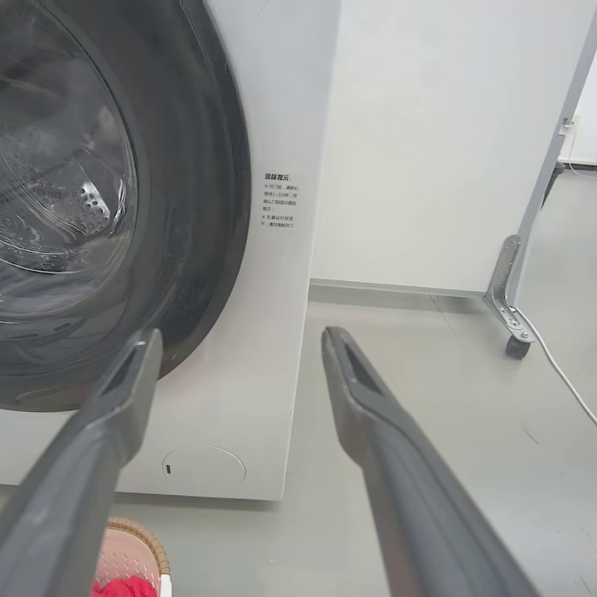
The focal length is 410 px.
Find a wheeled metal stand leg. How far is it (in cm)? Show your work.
Location: (497, 299)
Endpoints: (500, 252), (514, 358)
Apparent size = sqrt((514 - 500)^2 + (358 - 252)^2) = 107 px
True size: about 27.4 cm
Depth = focal length * true size / apparent size = 410 * 27.4 / 107 = 105.0 cm
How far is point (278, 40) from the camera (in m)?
0.308
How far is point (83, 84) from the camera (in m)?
0.346
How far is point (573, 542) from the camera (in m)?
0.575
